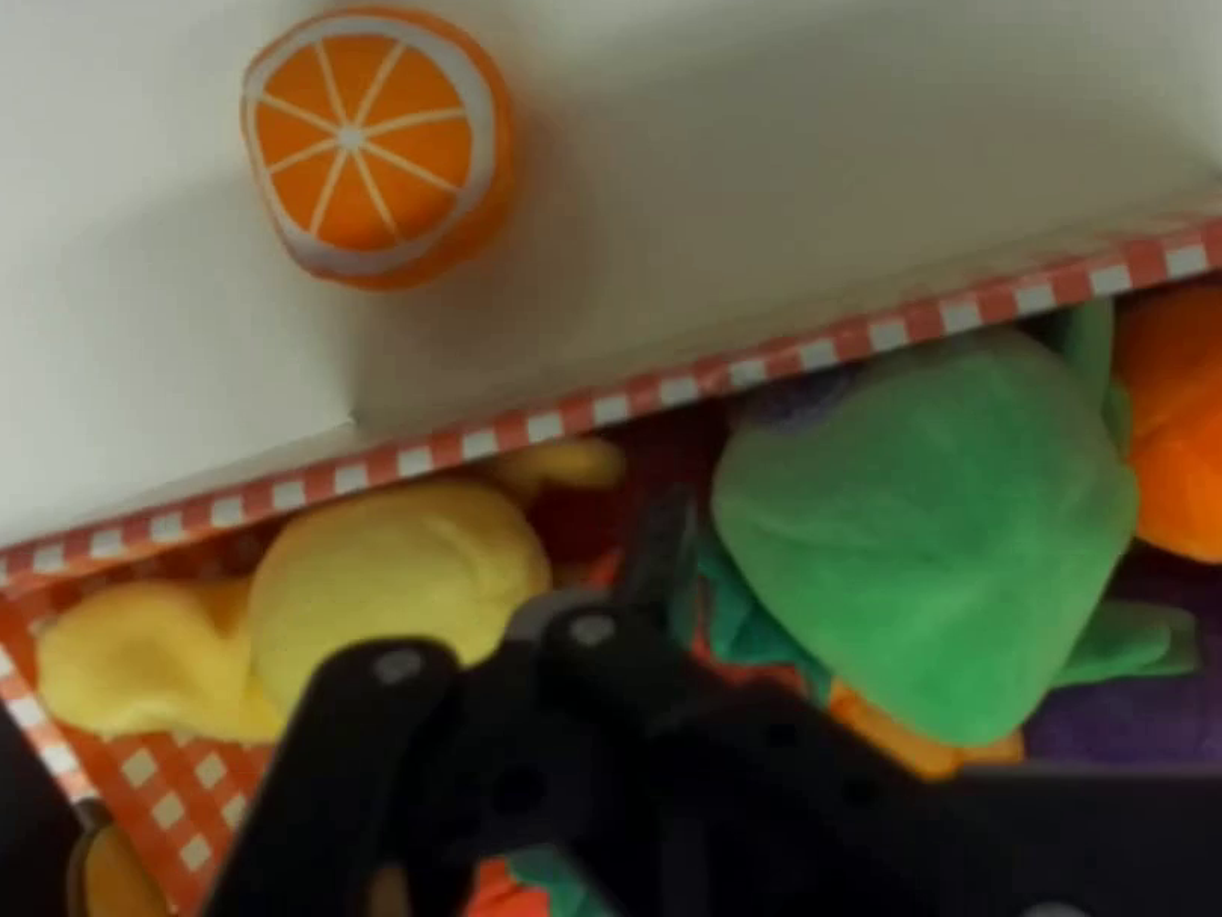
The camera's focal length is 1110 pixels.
With y pointing up, when moving the mouse from the green plush toy at (922, 499) to the orange toy at (378, 129), is the vertical offset positive or negative?
=> positive
Looking from the camera, where would a wedge on the orange toy at (378, 129) stop it from drifting sideways into the green plush toy at (922, 499), left or right?
=> right
If someone blew on the orange toy at (378, 129) from the side facing away from the middle of the photo, which way would it drift in the image, left or right?
=> right
